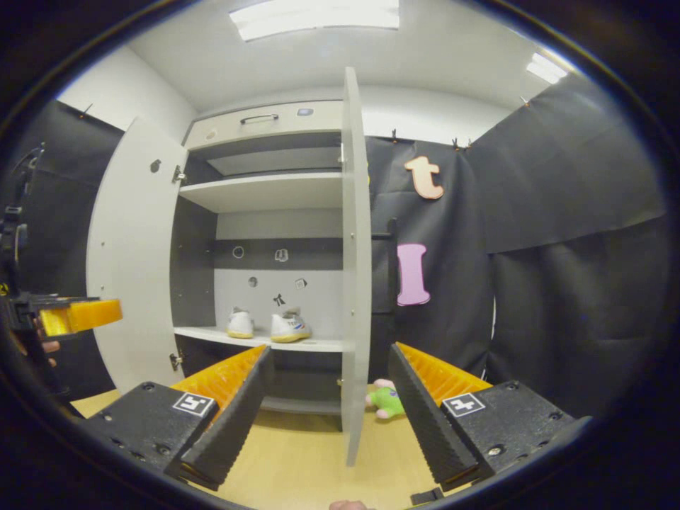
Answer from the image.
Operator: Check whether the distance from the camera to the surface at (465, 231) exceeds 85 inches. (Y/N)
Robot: N
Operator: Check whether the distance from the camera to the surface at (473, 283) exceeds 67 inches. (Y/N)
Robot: N
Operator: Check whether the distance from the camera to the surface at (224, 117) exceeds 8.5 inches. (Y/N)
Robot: Y
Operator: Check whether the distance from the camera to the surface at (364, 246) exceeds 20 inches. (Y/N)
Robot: N
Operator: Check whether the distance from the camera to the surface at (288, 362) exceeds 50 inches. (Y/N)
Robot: N
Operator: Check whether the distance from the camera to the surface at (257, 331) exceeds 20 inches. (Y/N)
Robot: Y
